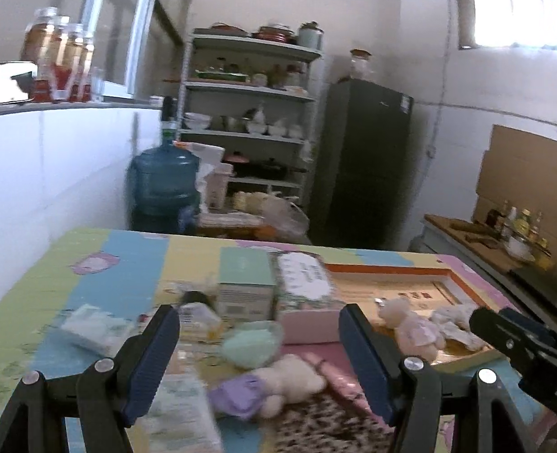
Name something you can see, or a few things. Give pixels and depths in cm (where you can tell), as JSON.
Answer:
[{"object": "purple dress", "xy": [238, 396], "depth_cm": 18.9}, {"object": "pale green puff", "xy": [253, 341], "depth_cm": 24.3}, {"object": "pink dress", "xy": [412, 326], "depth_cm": 30.6}, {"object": "green-topped carton", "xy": [245, 281], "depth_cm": 29.7}, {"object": "leopard-print cloth", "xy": [327, 433], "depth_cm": 18.0}, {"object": "water jug", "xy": [164, 181]}]

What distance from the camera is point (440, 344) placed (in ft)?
0.964

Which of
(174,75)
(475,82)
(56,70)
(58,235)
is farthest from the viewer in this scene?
(174,75)

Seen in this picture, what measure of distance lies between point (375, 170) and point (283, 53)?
3.844 ft

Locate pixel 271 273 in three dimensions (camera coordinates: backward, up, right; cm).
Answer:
(-32.1, -5.5, -0.8)

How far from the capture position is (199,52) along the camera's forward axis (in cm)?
186.5

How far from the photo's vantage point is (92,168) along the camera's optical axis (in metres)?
0.598

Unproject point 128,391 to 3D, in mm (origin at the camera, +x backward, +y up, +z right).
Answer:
(-58, -46, -41)

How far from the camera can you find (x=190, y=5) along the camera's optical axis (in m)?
1.691

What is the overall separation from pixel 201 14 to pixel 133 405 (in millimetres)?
2560

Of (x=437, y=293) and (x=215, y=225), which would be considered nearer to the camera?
(x=437, y=293)

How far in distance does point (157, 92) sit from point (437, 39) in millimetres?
2294

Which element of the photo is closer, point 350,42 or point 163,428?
point 163,428

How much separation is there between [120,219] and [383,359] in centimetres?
97.7

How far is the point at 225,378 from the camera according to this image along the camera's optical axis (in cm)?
24.3

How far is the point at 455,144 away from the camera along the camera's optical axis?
1627 mm

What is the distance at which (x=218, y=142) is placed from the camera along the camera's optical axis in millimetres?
2098

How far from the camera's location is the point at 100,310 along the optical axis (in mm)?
258
